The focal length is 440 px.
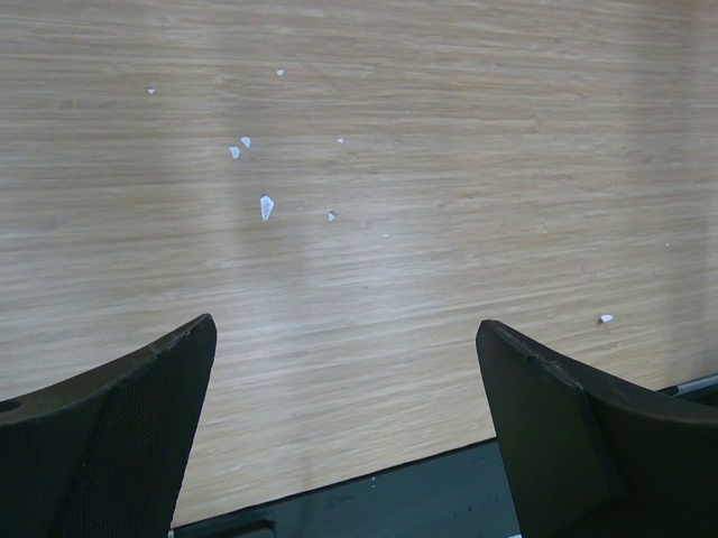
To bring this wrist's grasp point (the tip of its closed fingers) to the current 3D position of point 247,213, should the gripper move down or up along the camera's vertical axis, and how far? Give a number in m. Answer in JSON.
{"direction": "up", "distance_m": 0.057}

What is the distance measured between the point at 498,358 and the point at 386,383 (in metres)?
0.236

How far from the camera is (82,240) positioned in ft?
0.870

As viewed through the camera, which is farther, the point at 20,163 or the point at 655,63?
the point at 655,63

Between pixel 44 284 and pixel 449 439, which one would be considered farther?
pixel 449 439

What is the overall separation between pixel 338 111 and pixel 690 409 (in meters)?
0.282

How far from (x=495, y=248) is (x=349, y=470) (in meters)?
0.219

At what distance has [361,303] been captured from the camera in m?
0.337

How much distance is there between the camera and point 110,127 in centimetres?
26.2

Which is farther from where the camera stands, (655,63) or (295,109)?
(655,63)

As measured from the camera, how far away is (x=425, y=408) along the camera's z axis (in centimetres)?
37.2

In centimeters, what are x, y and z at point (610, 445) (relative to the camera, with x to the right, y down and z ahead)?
(4.2, 2.9, 7.4)

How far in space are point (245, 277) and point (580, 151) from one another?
1.014ft

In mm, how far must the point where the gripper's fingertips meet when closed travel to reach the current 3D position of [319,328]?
182

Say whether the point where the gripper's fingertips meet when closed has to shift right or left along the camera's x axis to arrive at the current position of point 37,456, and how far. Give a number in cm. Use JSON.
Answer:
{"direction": "left", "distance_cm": 4.4}

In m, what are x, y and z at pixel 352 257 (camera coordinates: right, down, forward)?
(-0.005, -0.011, 0.329)

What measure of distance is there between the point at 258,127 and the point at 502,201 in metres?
0.204

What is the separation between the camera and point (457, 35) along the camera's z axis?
1.088ft

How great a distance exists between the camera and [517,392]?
0.114 m

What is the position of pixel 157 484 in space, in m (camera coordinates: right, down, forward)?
(-0.048, 0.050, 0.103)

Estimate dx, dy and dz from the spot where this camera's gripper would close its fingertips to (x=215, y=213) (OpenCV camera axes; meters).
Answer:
(-0.092, -0.056, 0.141)

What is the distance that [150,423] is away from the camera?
99mm

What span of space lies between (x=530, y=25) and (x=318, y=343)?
305 mm

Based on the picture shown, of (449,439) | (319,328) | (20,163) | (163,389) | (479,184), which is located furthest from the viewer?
(449,439)

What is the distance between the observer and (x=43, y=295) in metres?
0.262

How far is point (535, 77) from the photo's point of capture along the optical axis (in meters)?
0.362

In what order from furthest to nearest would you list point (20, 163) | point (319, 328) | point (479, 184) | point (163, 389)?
point (479, 184)
point (319, 328)
point (20, 163)
point (163, 389)
